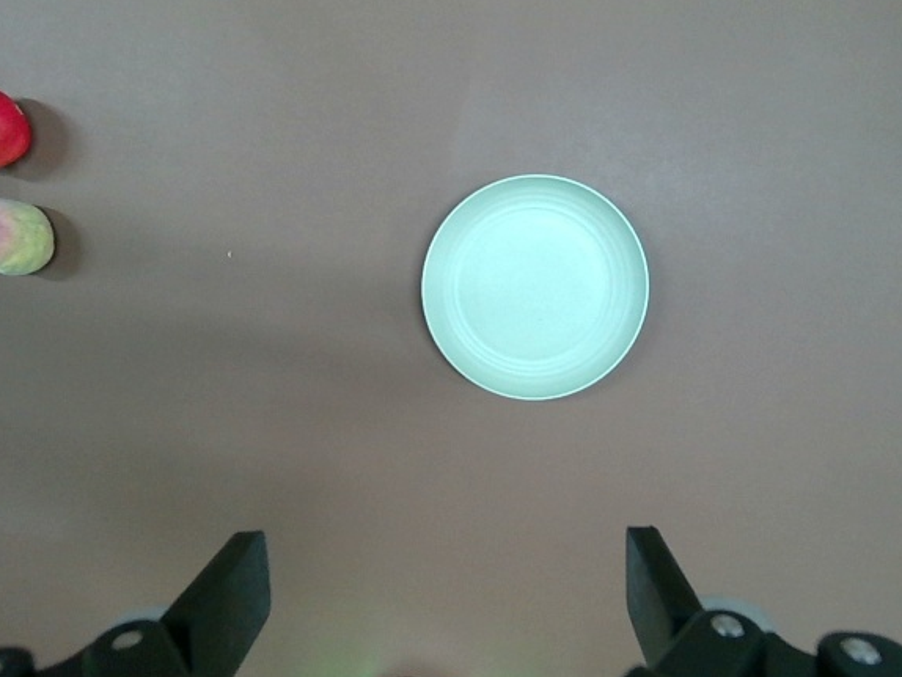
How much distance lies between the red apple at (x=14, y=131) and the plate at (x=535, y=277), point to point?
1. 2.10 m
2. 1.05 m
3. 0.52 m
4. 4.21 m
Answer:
3
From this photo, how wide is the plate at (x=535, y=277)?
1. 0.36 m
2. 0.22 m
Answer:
2
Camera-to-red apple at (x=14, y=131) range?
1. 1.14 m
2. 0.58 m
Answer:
2
